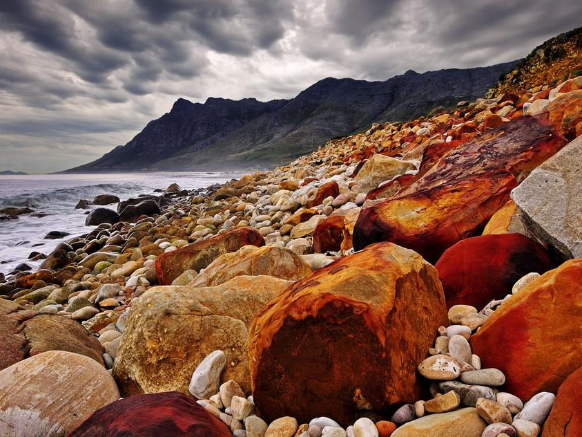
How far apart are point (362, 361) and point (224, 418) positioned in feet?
2.77

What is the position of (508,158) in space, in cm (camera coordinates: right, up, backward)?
(242, 66, -378)

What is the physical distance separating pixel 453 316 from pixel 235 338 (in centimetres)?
146

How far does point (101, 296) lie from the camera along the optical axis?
16.3 feet

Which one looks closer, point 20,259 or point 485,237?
point 485,237

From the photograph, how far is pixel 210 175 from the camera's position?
61.1 meters

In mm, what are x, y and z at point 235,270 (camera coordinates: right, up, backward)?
(-597, -562, -3650)

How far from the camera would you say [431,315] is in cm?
195

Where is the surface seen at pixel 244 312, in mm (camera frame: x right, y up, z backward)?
(-363, -733, -2650)

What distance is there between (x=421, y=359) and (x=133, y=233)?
33.2 feet

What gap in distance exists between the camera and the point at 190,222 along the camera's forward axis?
10485 mm

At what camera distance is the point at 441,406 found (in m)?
1.49

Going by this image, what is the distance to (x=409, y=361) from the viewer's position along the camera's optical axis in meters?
1.67

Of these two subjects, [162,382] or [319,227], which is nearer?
[162,382]

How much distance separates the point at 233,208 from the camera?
1103 cm

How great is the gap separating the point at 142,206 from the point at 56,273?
864cm

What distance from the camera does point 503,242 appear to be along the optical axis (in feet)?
7.94

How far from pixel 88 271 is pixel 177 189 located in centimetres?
2113

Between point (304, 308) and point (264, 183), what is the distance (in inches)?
632

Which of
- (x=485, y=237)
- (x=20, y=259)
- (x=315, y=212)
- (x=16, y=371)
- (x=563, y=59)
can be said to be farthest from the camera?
(x=563, y=59)

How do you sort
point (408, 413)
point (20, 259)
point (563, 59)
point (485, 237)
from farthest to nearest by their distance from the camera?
point (563, 59) → point (20, 259) → point (485, 237) → point (408, 413)

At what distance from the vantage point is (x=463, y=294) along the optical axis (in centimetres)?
236

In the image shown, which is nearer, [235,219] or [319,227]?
[319,227]
